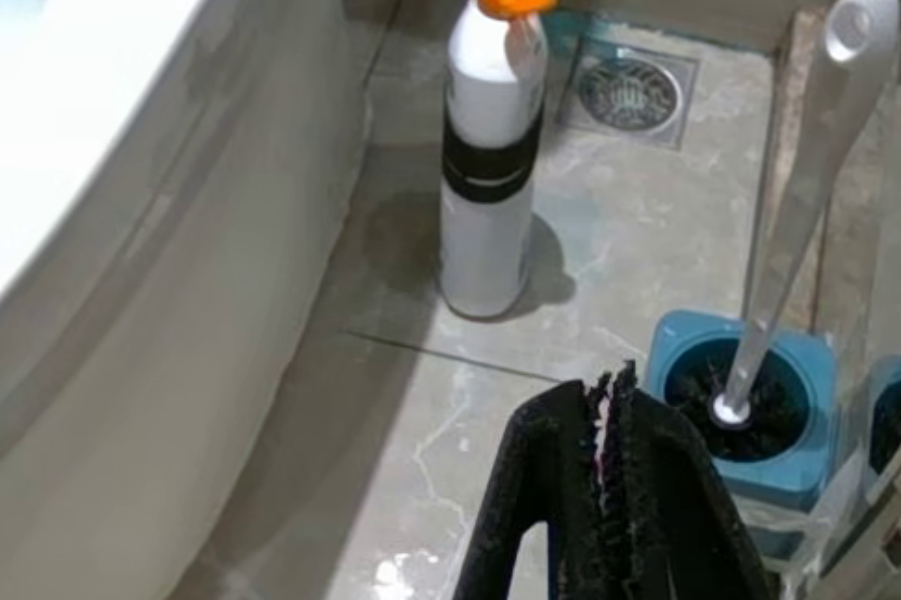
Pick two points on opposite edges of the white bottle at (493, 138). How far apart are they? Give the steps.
True size: about 5.5 cm
Edges: (445, 133), (537, 143)
Size in pixels = sqrt((537 - 445)^2 + (143 - 133)^2) = 93 px
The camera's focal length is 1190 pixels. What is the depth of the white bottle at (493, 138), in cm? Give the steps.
Depth = focal length * true size / size in pixels = 1190 * 5.5 / 93 = 70.4 cm
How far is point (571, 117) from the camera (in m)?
0.939
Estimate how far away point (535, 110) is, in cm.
70.1
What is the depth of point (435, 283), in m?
0.864
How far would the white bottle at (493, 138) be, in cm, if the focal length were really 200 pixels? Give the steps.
Depth = focal length * true size / size in pixels = 200 * 5.5 / 93 = 11.8 cm
